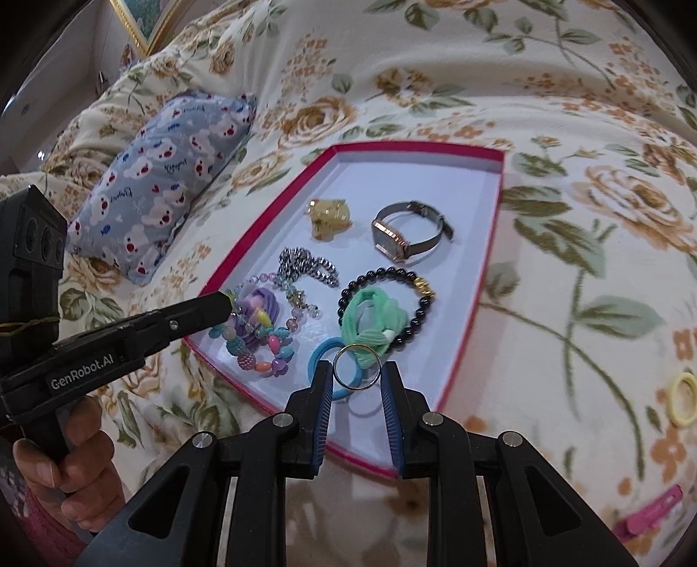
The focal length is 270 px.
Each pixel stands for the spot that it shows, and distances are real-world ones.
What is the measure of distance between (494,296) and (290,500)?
0.18 meters

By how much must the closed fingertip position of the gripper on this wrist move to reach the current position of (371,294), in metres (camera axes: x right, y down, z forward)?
(0.011, -0.040, 0.049)

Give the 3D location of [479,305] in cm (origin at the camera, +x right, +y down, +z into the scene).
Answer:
(8.2, 0.4, 16.1)

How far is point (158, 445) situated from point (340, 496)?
0.19m

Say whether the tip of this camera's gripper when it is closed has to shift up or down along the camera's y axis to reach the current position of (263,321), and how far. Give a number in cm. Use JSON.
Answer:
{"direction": "up", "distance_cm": 2.0}

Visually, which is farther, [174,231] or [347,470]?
[174,231]

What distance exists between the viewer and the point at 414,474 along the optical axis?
0.07 meters

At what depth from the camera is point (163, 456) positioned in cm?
16.7

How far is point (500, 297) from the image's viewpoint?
0.518ft

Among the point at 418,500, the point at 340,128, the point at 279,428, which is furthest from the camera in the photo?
the point at 340,128

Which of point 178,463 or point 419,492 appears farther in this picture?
point 419,492

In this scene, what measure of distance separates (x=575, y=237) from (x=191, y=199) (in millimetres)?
711

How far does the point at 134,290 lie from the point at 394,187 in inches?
21.57

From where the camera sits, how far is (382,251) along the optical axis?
0.21 metres

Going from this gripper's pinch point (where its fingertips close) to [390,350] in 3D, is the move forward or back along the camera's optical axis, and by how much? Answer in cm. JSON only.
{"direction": "forward", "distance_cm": 3.5}

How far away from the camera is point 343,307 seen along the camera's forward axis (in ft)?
0.62

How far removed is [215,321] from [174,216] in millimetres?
512

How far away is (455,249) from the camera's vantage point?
0.631 ft

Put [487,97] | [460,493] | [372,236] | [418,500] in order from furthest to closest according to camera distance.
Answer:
1. [487,97]
2. [372,236]
3. [418,500]
4. [460,493]

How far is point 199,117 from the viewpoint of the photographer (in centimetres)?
47.0

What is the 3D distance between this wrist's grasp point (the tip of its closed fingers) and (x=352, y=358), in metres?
0.04

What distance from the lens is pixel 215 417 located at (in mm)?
187

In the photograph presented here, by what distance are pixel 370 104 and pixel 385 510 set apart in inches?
21.48

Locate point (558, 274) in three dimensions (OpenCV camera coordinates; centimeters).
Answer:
(14.4, -1.7, 14.8)

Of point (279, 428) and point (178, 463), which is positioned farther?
point (279, 428)

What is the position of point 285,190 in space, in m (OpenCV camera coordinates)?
(-0.075, -0.119, 0.269)

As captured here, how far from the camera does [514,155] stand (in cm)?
22.6
